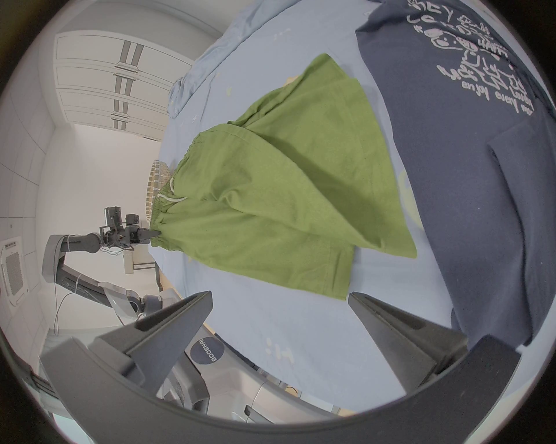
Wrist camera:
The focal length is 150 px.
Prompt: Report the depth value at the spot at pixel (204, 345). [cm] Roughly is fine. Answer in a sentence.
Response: I'd say 25 cm.

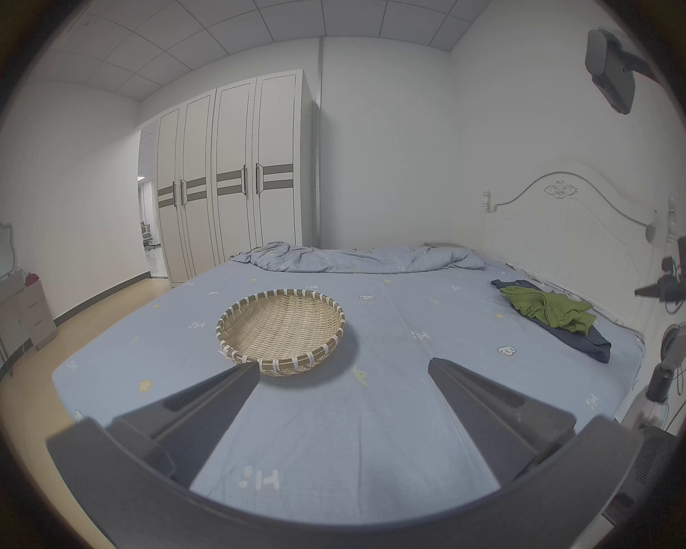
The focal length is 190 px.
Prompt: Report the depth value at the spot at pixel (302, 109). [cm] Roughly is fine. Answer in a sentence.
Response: I'd say 112 cm.

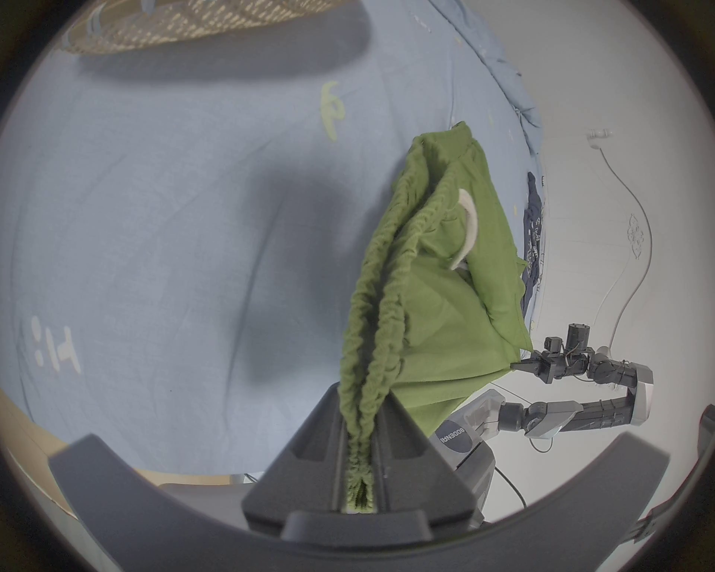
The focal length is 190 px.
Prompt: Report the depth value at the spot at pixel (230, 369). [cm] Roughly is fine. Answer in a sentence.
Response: I'd say 10 cm.

